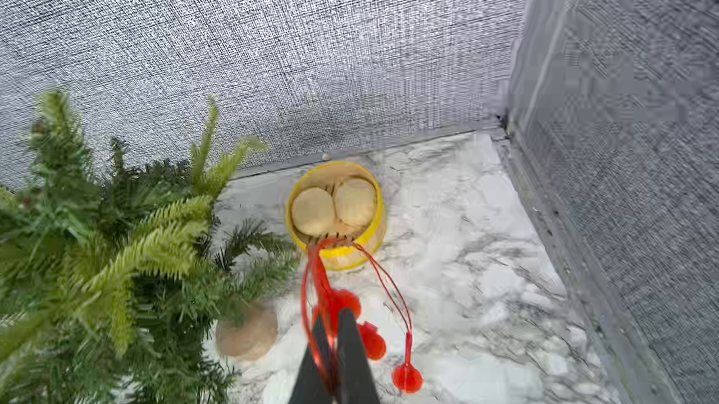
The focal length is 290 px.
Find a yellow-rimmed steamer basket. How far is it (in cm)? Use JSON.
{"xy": [341, 257], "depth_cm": 43.0}
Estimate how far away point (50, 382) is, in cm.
20.4
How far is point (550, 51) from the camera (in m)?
0.415
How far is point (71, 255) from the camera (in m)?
0.183
